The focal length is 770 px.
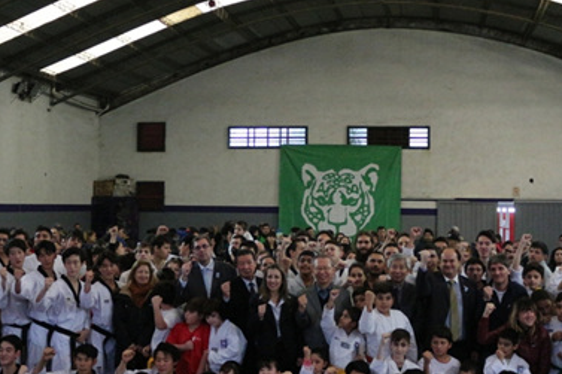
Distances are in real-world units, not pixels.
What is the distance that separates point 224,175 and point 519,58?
9354mm

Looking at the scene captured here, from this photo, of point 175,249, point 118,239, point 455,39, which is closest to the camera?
point 175,249

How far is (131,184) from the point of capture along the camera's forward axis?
2365cm

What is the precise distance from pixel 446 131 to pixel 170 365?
17098mm

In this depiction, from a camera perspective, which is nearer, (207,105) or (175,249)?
(175,249)

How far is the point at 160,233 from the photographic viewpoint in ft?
34.3

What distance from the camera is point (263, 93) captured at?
2327cm

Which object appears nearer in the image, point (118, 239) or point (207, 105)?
point (118, 239)

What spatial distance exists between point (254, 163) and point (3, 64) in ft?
25.8

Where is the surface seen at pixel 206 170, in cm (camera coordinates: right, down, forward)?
(-228, -50, 2345)

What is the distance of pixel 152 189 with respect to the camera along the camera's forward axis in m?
23.6

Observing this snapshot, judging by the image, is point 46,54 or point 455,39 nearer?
point 46,54

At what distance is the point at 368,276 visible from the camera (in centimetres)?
803

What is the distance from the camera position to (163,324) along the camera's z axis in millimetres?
7112

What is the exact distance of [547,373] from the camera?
6870mm

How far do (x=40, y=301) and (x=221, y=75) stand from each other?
1702 cm

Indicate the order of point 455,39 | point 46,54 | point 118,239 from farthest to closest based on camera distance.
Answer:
point 455,39 > point 46,54 > point 118,239

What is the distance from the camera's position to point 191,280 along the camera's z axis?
7.63m

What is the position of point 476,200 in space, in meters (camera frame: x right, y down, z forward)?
(5.65, 0.39, 22.17)

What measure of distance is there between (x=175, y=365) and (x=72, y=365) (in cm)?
109

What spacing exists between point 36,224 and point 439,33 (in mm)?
12674

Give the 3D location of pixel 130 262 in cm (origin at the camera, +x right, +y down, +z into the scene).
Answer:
(-172, 87, 878)

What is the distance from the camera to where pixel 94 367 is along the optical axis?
7.11 m
